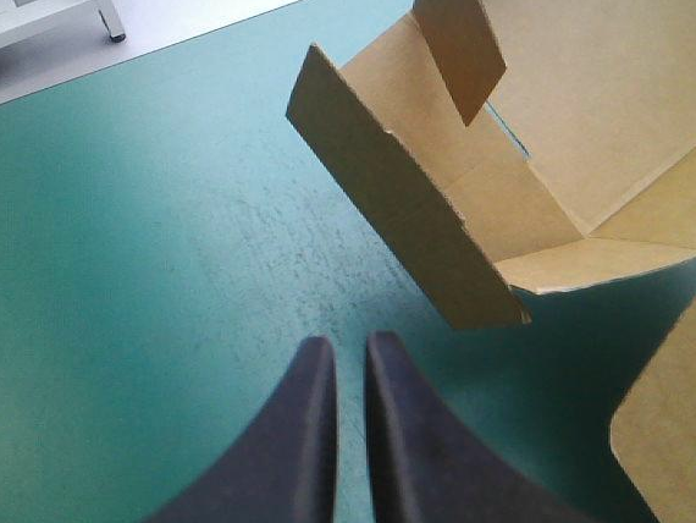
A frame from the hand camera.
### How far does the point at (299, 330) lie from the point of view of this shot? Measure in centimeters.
47.9 cm

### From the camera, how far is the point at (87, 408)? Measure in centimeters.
45.8 cm

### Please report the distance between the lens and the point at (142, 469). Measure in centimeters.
43.1 cm

